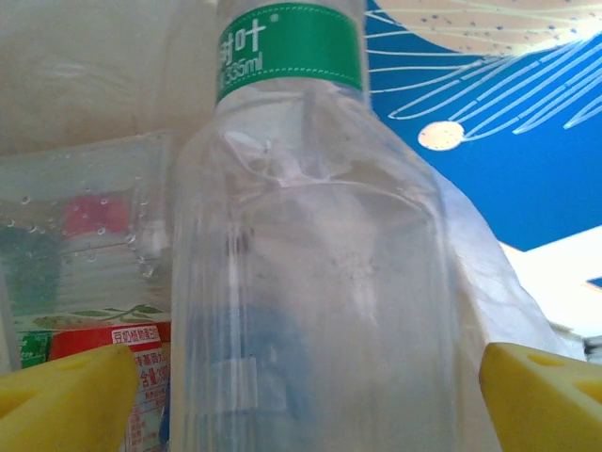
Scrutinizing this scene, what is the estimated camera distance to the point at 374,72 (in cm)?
25.8

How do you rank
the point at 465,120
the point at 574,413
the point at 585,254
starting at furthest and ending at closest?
the point at 585,254
the point at 465,120
the point at 574,413

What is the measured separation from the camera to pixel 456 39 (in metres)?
0.230

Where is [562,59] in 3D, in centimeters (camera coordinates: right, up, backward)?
(16.8, 10.6, -23.5)

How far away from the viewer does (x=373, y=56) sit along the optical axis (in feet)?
0.810

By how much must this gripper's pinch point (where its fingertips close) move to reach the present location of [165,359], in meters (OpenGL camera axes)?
(-0.061, -0.024, -0.068)

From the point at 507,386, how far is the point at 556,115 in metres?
0.265

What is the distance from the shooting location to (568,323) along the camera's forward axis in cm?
64.5

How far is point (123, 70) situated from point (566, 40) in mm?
251

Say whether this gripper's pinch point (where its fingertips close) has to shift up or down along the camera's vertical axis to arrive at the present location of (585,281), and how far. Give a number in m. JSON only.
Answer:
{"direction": "down", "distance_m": 0.040}

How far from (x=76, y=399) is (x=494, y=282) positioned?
4.60 inches

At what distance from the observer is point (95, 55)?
0.153 metres

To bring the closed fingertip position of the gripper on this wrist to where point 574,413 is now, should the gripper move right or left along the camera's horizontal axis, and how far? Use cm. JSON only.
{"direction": "right", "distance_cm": 4.5}

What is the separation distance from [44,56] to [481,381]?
0.638 feet

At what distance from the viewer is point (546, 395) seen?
2.73 inches

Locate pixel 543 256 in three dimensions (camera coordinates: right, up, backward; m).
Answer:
(0.298, -0.038, -0.452)

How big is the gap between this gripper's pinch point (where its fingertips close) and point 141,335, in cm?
9.7

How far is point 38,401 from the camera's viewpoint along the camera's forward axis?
0.065 metres

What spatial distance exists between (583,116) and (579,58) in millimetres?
54

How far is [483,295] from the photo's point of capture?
0.119m

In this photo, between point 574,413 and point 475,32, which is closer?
point 574,413

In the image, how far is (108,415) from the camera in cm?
8.3

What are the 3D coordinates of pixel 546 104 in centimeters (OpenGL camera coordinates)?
(17.7, 8.8, -26.5)

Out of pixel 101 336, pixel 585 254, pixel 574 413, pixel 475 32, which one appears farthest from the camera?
pixel 585 254

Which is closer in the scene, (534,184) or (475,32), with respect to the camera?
(475,32)

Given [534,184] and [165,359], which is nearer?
[165,359]
